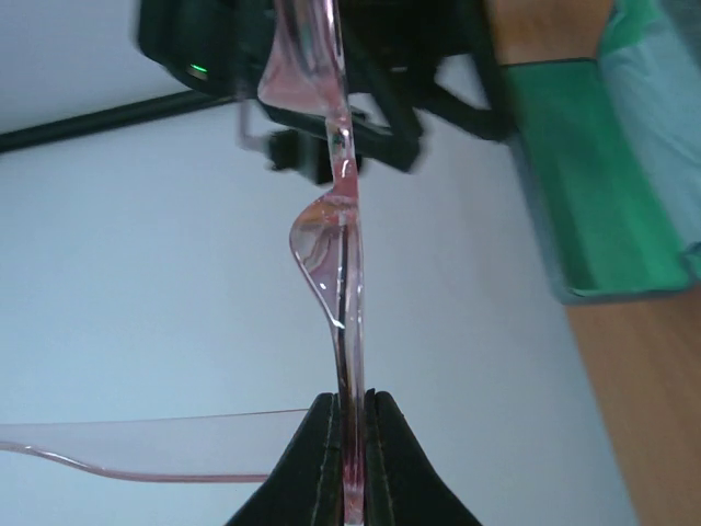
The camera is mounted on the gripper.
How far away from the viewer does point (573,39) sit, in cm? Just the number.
33.4

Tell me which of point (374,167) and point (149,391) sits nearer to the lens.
point (149,391)

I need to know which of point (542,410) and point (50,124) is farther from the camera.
point (50,124)

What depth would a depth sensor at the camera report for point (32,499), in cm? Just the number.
51.7

